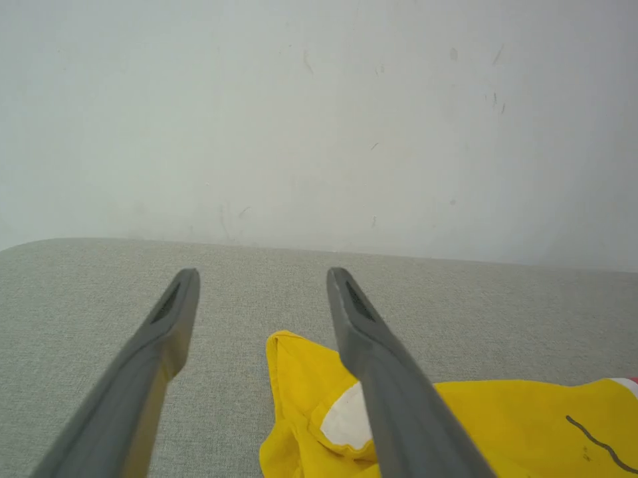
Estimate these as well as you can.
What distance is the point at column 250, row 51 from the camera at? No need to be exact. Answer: 46 cm
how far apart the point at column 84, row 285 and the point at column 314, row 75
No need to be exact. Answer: 41 cm
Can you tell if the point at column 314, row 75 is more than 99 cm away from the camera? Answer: No
